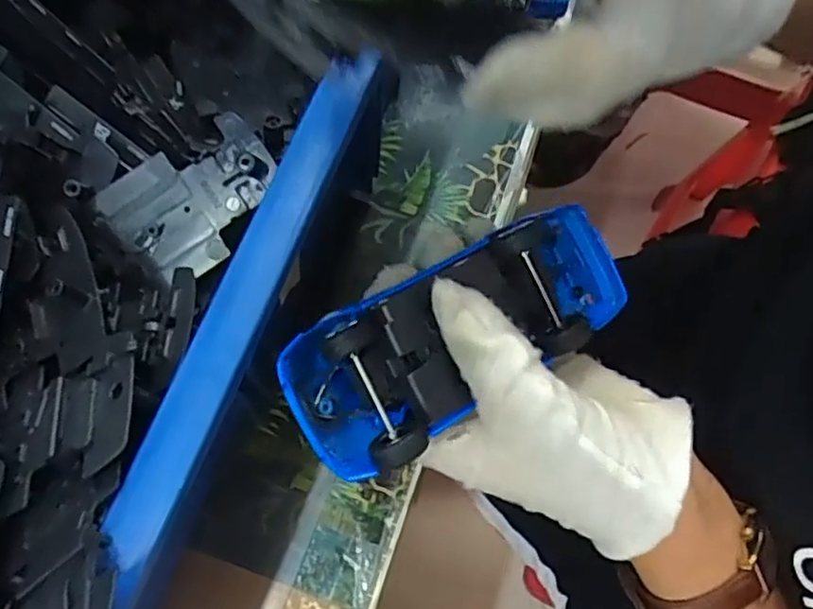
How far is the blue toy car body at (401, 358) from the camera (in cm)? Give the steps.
Edges: (297, 423), (615, 264)
Physical span ≈ 12.9 cm
Span in pixels = sqrt((615 - 297)^2 + (423 - 264)^2) = 356 px
Focal length ≈ 650 px
Depth = focal length * physical span / span in pixels = 650 * 12.9 / 356 = 23.6 cm
